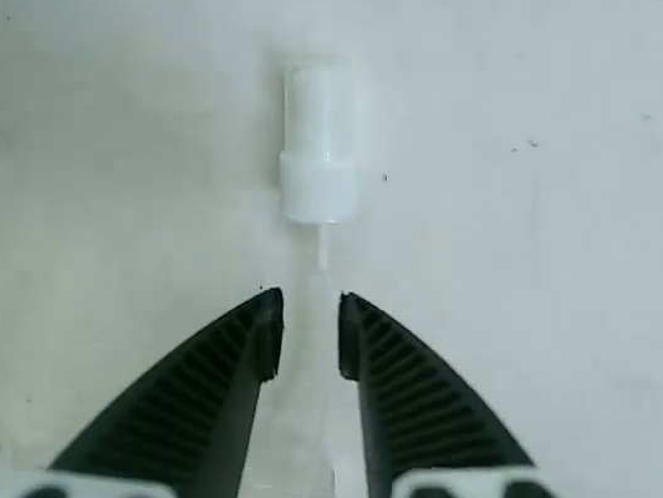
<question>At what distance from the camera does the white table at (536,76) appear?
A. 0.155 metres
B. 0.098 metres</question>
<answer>A</answer>
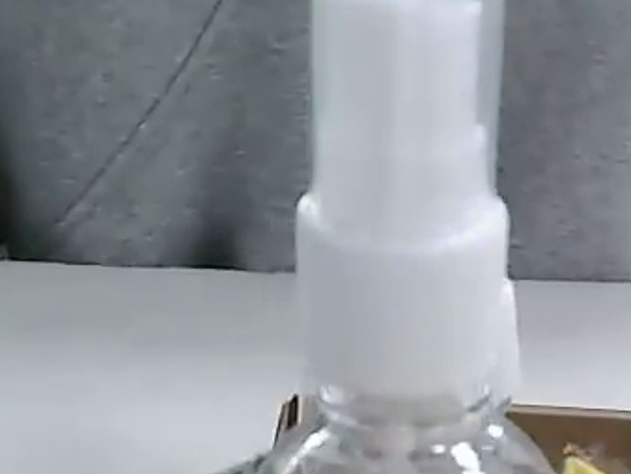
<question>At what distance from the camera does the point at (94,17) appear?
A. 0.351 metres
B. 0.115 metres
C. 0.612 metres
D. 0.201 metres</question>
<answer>A</answer>
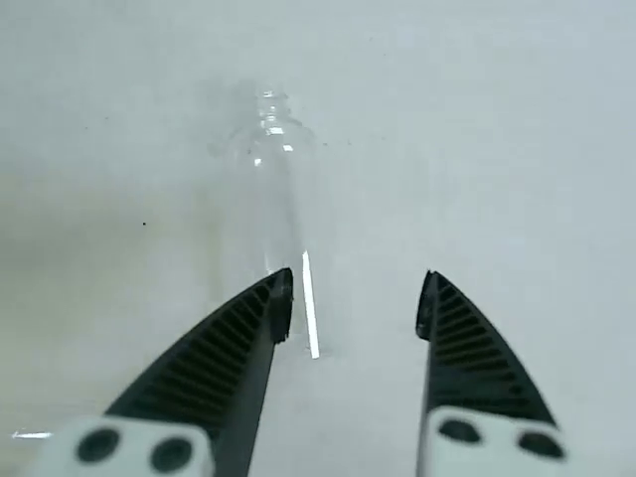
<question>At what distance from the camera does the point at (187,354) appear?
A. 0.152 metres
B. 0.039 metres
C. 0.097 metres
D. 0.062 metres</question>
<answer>C</answer>
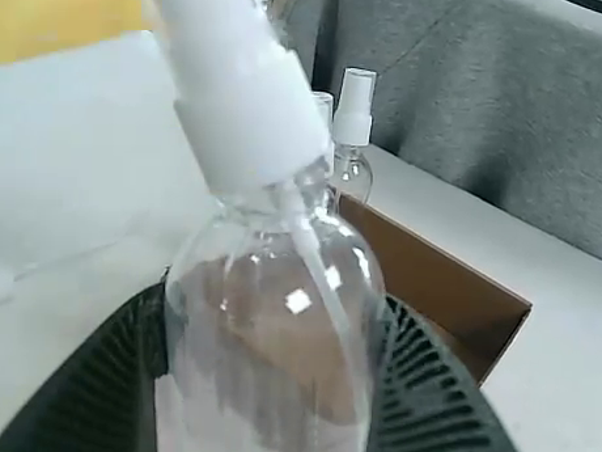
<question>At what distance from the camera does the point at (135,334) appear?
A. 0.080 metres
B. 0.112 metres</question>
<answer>B</answer>
